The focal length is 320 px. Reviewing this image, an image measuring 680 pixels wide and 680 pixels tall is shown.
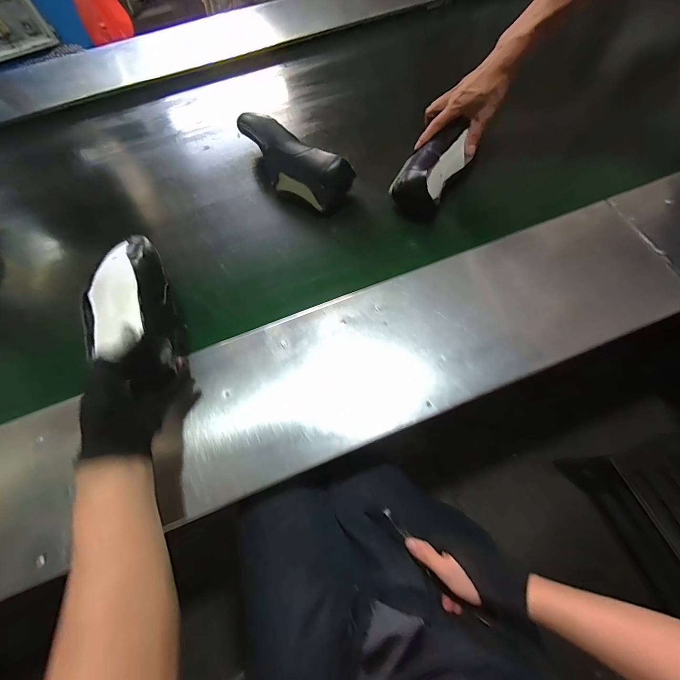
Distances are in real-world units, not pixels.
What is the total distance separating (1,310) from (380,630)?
1.012 meters

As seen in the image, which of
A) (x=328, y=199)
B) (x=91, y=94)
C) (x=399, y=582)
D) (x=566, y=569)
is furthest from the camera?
(x=566, y=569)

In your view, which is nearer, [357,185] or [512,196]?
[357,185]

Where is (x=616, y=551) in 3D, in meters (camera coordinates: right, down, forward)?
(0.843, 0.644, 0.983)

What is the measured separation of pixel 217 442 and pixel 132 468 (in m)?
0.134

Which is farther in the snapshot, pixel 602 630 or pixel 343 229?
pixel 343 229

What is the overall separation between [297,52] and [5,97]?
0.964 meters

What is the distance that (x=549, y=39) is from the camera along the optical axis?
57.98 inches

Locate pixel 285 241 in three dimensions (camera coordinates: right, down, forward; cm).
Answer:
(-10.3, -18.6, 61.1)

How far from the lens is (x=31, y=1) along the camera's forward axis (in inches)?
57.68

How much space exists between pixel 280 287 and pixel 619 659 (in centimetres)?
62.0

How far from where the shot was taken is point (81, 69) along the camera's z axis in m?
0.889

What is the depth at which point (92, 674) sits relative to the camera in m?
0.229

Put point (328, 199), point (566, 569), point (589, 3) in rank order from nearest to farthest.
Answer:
point (328, 199)
point (566, 569)
point (589, 3)

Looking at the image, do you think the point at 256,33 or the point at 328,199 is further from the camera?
the point at 256,33

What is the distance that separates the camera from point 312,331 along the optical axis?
502 millimetres

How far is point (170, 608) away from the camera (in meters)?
0.278

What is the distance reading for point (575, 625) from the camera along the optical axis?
327mm

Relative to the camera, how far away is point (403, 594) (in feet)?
1.390

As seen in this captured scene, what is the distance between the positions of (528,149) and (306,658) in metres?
1.325

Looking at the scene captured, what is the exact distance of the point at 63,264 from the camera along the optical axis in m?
1.668

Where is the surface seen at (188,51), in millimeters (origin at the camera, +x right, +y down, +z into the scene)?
(-483, -918, 1026)

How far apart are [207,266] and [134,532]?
1.456ft
